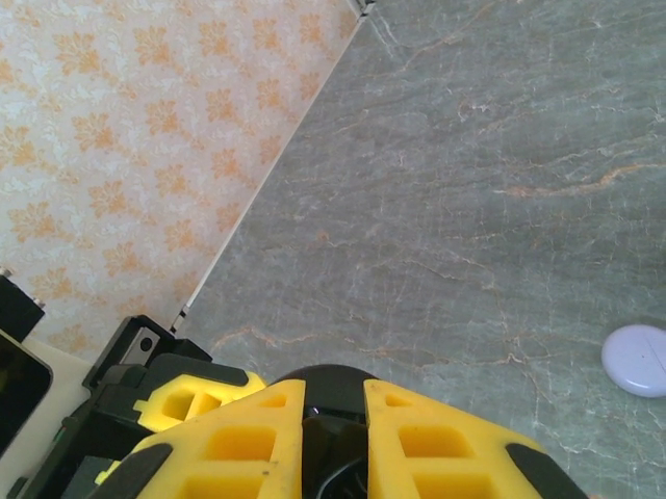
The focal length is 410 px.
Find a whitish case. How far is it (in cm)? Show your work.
Pixel: (636, 360)
Edges: (633, 324), (633, 394)
Size in the image = 394 - 324 = 70 px
Actual size ≈ 4.8 cm
Depth = focal length × actual size / size in the image = 410 × 4.8 / 70 = 28.1 cm
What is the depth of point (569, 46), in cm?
43.7
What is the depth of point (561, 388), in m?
0.314
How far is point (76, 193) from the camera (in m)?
0.555
